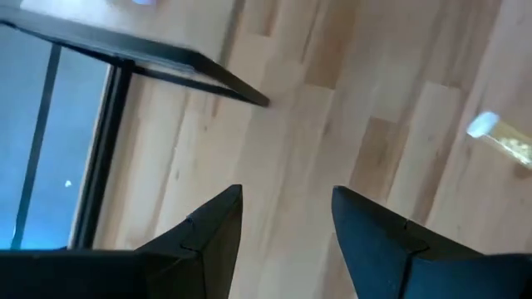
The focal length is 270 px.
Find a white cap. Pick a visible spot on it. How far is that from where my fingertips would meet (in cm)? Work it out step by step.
Where the fingertips would meet: pixel (292, 198), depth ≈ 11.0 cm
White cap: pixel (480, 127), depth ≈ 26.7 cm
Forward = object depth − fingertip depth = 26.7 − 11.0 = 15.7 cm
Right of the fingertips ≈ 20.3 cm
Down from the fingertips ≈ -4.3 cm
Straight-line distance = √(forward² + right² + down²) = √(15.7² + 20.3² + (-4.3)²) = 26.0 cm
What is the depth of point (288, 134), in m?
0.319
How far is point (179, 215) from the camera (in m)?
0.358
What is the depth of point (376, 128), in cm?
29.4
